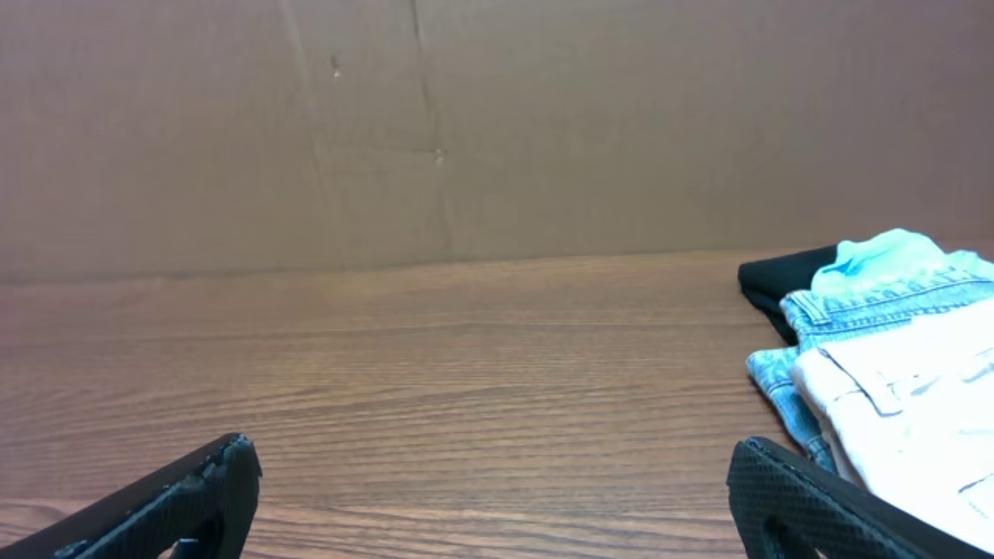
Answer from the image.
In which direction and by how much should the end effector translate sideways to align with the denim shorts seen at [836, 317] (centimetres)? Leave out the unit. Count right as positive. +25.0
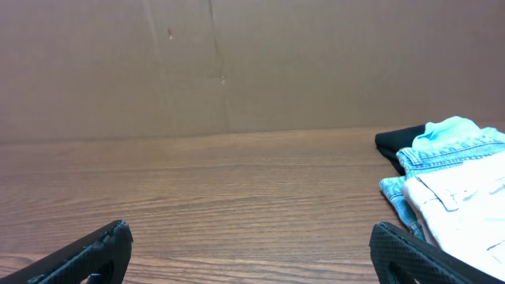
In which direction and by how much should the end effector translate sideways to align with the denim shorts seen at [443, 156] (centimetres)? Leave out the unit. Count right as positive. +27.4
